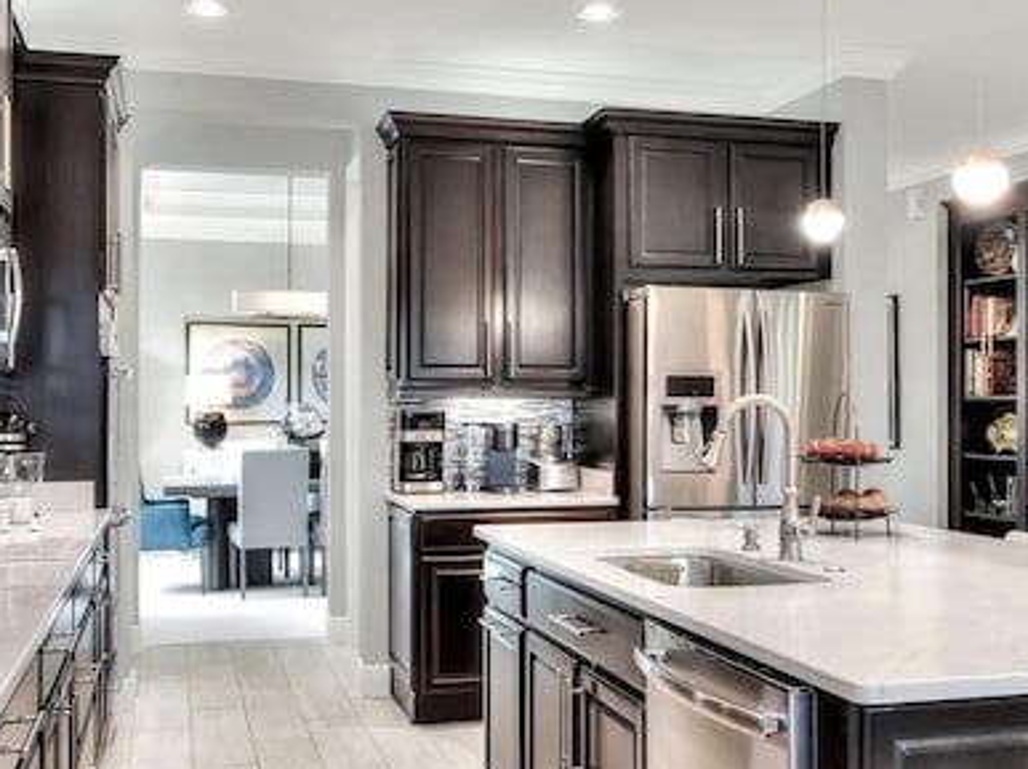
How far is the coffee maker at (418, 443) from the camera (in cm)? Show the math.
Edge pixels: (419, 407), (418, 486)
Physical span: about 36.2 cm
Span in the image = sqrt((419 - 418)^2 + (486 - 407)^2) = 79 px
Focal length: about 1160 px
Depth = focal length * physical span / span in the image = 1160 * 36.2 / 79 = 531.5 cm
